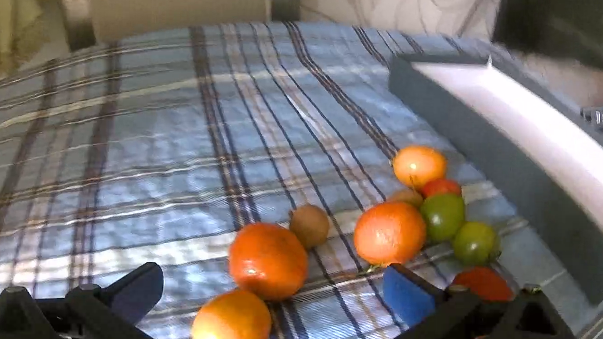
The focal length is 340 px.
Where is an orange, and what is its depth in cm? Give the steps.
Location: (268, 259)
Endpoints: (232, 243), (305, 278)
Apparent span = sqrt((305 - 232)**2 + (278 - 243)**2) = 81 px
Actual span ~ 3.9 cm
Distance from the camera = focal length * actual span / apparent span = 340 * 3.9 / 81 = 16.4 cm
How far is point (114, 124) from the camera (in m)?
0.29
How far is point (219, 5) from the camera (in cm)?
48.9
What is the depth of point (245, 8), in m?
0.50
